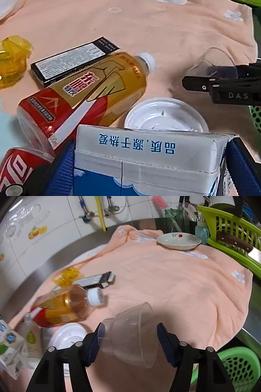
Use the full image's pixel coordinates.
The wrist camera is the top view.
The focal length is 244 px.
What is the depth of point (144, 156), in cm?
9.5
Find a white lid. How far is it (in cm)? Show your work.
Position in the image: (166, 115)
Opposite edges: (129, 112), (201, 115)
Span in the image = √((201 − 129)² + (115 − 112)²) = 72 px
Actual span ≈ 8.8 cm
Distance = focal length × actual span ÷ span in the image = 244 × 8.8 ÷ 72 = 29.8 cm
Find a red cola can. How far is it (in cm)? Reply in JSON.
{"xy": [14, 174], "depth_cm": 15.2}
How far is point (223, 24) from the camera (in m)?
0.507
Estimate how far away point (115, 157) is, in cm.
9.8
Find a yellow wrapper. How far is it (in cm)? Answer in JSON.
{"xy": [2, 64], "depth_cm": 27.3}
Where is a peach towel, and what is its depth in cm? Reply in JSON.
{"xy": [112, 28], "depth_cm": 43.7}
